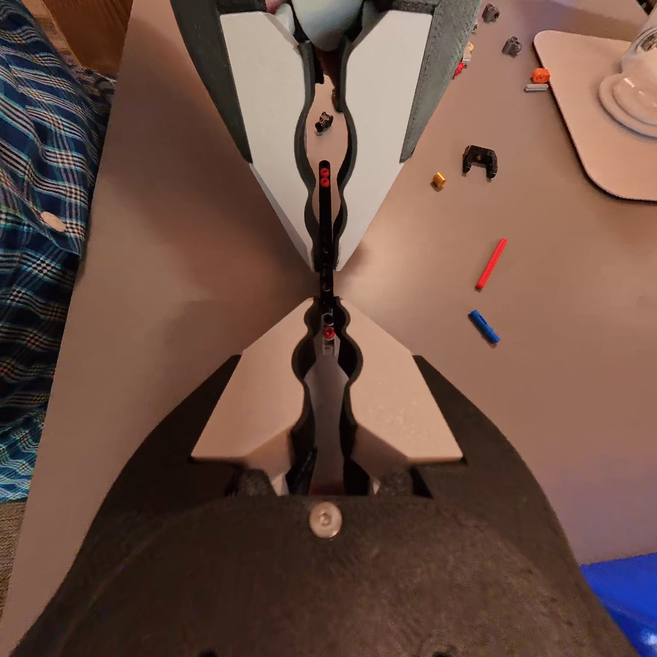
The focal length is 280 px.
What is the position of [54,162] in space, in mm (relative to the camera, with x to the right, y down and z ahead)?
(-149, -90, 150)

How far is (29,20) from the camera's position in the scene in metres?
0.178

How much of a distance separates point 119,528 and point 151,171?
0.214m

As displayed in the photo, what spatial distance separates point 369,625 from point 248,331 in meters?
0.137

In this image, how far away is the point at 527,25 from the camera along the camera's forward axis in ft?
0.994

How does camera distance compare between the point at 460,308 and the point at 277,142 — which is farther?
the point at 460,308

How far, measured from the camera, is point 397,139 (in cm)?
10.6

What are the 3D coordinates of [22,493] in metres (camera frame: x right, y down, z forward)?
(-0.263, 0.142, 0.237)

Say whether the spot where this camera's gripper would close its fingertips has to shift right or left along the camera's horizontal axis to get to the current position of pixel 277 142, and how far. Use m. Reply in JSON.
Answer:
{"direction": "left", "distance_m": 0.020}

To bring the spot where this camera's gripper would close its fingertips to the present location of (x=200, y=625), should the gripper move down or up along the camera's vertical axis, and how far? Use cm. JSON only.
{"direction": "down", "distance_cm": 5.6}

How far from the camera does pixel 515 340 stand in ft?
0.574

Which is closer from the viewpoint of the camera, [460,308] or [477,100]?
[460,308]

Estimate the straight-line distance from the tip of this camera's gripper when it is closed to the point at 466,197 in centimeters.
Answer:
14.8

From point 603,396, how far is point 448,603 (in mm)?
198

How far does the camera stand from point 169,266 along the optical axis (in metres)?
0.166

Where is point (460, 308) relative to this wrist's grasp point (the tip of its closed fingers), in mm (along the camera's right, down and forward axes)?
(85, 2, 26)

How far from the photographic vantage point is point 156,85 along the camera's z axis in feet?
0.701

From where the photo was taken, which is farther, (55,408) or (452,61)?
(55,408)

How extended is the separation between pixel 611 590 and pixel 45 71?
39.3 centimetres

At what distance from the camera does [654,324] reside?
19.0cm

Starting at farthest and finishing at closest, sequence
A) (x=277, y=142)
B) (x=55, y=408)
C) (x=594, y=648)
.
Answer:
(x=55, y=408) → (x=277, y=142) → (x=594, y=648)

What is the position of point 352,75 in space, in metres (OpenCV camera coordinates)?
(0.008, -0.085, 0.093)

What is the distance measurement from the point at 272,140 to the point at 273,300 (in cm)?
8.3

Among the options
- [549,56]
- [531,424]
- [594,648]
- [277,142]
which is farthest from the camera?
[549,56]

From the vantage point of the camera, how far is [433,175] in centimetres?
21.5

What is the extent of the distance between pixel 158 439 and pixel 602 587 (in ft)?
0.594

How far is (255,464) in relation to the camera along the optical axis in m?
0.063
